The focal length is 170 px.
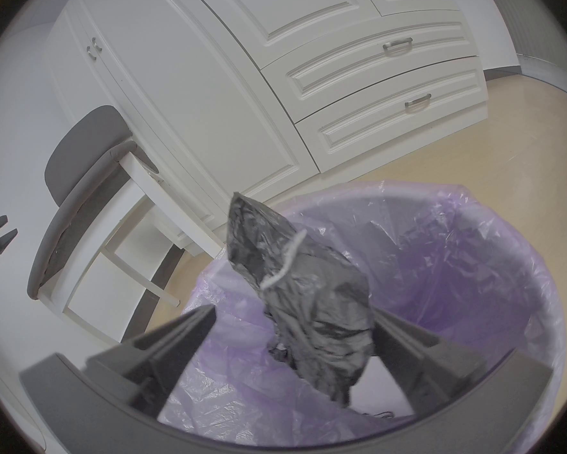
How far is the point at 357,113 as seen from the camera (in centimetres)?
40.6

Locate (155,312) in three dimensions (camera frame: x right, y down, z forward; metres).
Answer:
(-0.665, 0.448, 0.680)

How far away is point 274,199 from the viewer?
626mm

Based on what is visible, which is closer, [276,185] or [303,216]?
[303,216]

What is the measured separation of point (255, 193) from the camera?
60.0cm

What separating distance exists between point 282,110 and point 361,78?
0.242 metres

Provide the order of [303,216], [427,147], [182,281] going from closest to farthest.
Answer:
[303,216] → [427,147] → [182,281]

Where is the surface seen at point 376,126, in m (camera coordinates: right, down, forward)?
(0.286, -0.307, 0.423)

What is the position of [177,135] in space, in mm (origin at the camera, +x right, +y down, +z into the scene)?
(-358, -303, 456)

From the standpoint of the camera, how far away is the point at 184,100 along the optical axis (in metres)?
0.385

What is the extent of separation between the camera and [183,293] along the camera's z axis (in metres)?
0.653

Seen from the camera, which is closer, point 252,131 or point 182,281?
point 252,131

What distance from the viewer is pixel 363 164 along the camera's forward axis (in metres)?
0.521

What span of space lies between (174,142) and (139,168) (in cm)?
36.3

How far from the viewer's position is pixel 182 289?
2.255 feet

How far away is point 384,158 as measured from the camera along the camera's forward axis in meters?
0.498

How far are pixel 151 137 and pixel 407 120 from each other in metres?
0.863

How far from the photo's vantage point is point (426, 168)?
388mm

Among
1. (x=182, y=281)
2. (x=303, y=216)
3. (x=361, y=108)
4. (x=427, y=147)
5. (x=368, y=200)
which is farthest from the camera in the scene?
(x=182, y=281)

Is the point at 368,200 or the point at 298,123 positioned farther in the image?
the point at 298,123

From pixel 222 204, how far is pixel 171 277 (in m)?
0.633

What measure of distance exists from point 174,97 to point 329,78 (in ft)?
1.526

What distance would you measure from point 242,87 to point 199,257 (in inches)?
31.14
